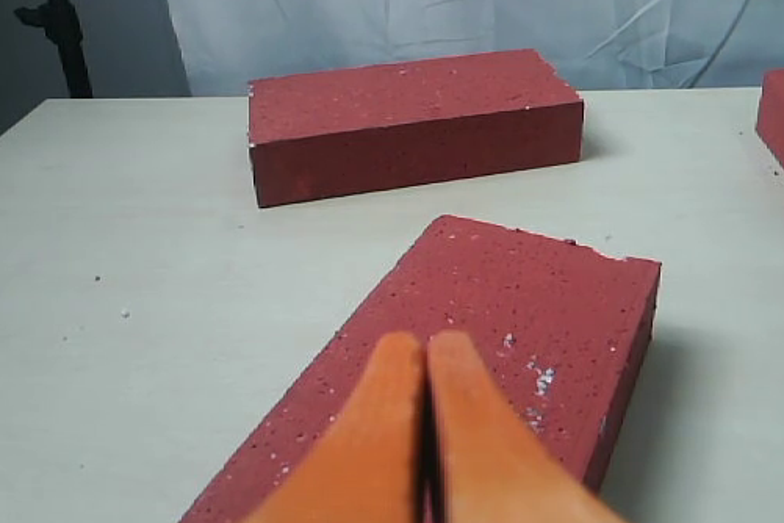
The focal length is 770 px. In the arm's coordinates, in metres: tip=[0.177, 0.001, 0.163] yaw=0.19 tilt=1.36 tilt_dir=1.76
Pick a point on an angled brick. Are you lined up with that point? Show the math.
Angled brick: at (545, 302)
Spot straight below the gripper: below the picture
Error right in the picture ~ 0.058 m
Error up in the picture ~ 0.189 m
Picture right, in the arm's axes = (cos(yaw), sin(yaw)) = (cos(0.19), sin(0.19)) = (0.982, 0.189)
Picture up, in the arm's axes = (-sin(yaw), cos(yaw)) = (-0.189, 0.982)
Move = error right * picture right + error up * picture up = 0.058 * (0.982, 0.189) + 0.189 * (-0.189, 0.982) = (0.021, 0.197) m
Goal = tip + move = (0.177, 0.001) + (0.021, 0.197) = (0.198, 0.198) m
Distance to move = sqrt(0.021**2 + 0.197**2) = 0.198 m
Lined up (within 0.02 m)? 0.198 >= 0.02, so no
